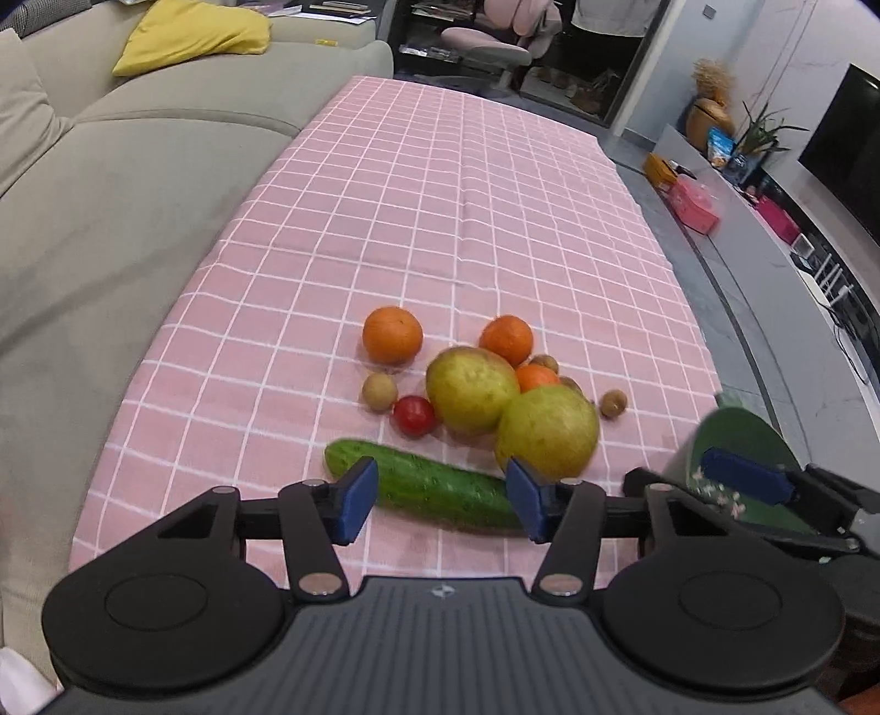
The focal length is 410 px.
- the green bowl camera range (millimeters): 299
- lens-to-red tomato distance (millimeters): 283
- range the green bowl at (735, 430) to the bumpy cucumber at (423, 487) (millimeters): 283
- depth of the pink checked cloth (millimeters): 490
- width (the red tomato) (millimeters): 28
